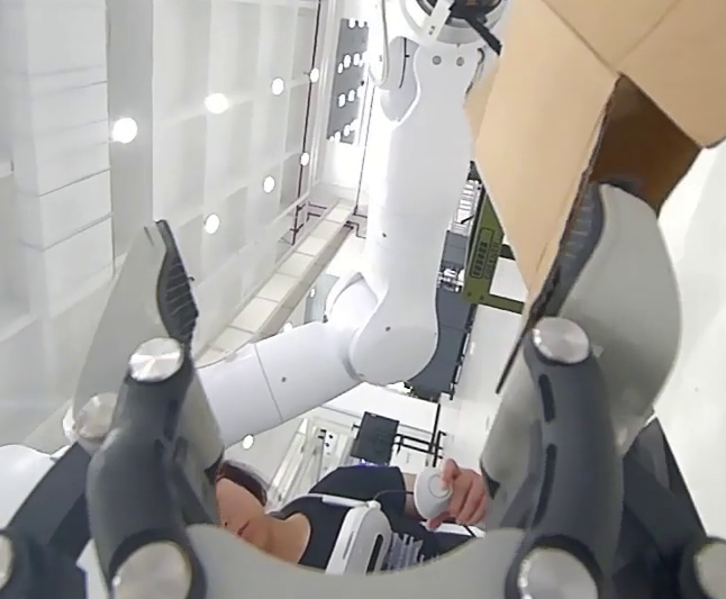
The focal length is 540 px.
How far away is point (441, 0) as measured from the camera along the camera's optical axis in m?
0.32

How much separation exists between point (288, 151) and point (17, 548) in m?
5.91

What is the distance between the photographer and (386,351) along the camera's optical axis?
1.869 ft

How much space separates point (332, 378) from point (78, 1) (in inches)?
152.60

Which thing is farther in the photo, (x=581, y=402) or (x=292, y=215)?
(x=292, y=215)

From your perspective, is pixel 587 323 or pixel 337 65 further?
pixel 337 65

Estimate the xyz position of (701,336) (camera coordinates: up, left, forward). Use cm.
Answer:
(-3.2, -28.6, 44.2)

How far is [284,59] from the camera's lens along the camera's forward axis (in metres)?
5.11

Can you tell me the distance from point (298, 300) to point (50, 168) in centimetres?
294.2

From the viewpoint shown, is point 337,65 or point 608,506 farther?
point 337,65

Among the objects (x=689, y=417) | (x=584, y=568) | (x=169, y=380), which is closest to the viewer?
(x=584, y=568)

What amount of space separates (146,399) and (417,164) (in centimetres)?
38.0

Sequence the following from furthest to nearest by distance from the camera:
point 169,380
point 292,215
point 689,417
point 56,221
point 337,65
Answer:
point 292,215, point 337,65, point 56,221, point 689,417, point 169,380

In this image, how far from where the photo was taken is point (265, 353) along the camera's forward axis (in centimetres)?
59.9

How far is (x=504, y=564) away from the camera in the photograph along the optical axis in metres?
0.07

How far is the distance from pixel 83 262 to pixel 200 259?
1289 millimetres

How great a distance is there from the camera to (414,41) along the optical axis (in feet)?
1.21

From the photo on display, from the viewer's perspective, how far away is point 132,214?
435.6cm

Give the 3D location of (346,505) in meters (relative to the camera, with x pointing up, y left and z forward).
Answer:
(-0.317, 0.024, 0.900)

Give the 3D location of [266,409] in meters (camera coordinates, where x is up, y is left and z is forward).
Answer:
(-0.112, 0.101, 0.596)

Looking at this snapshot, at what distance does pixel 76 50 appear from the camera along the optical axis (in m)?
3.42

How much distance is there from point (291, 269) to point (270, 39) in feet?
8.05

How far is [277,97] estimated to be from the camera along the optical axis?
5.30m
